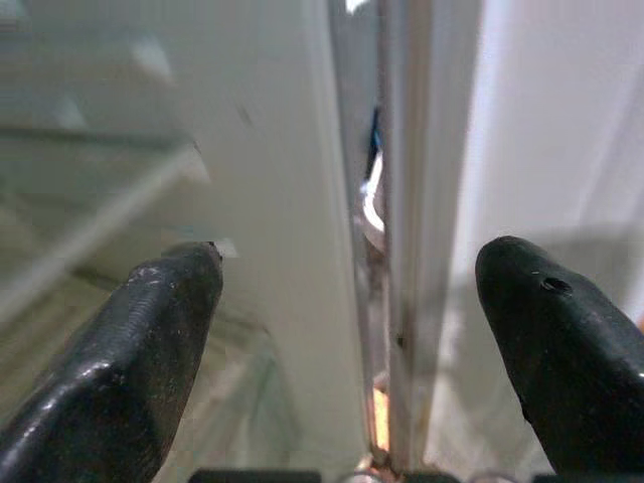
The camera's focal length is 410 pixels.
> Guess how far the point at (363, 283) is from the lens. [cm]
25 cm
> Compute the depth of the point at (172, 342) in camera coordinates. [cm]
7 cm
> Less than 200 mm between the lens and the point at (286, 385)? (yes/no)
no
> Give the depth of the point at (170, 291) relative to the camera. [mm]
73 mm
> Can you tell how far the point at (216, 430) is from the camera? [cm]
30 cm
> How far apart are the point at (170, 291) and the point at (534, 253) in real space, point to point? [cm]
7 cm
